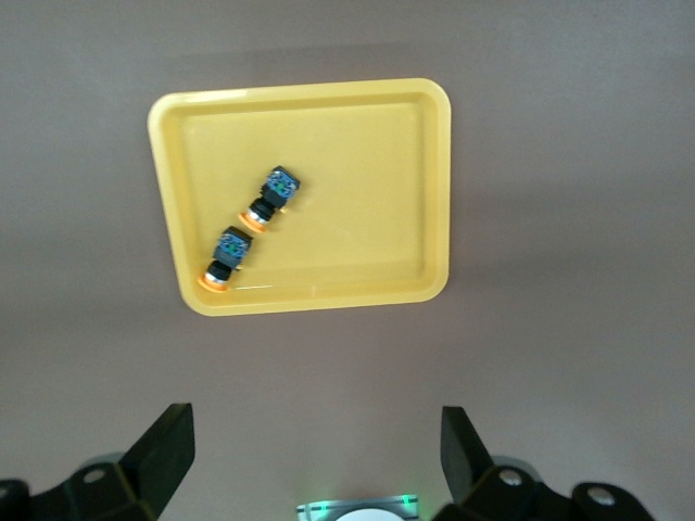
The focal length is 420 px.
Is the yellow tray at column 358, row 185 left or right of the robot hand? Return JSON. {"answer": "right"}
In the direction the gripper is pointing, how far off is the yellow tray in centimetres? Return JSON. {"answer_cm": 36.7}
